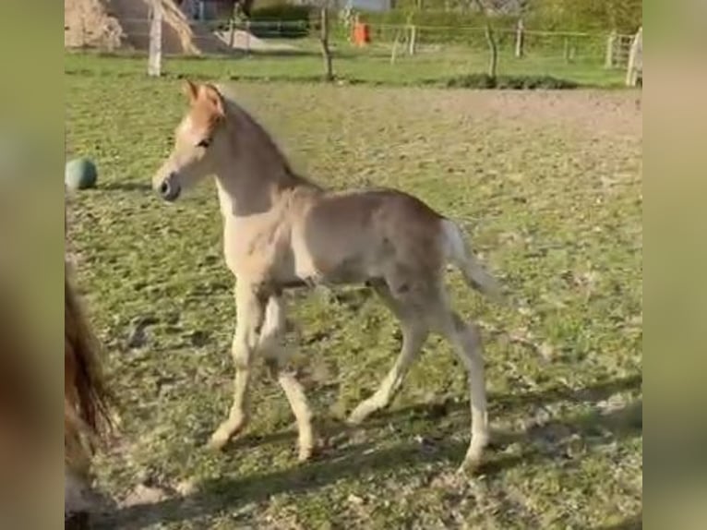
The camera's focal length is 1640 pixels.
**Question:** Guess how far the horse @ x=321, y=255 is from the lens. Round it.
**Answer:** Around 4.3 m.

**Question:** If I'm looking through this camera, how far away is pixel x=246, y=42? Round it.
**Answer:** Around 4.3 m.

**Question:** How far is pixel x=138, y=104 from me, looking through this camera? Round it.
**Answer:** Around 4.3 m.

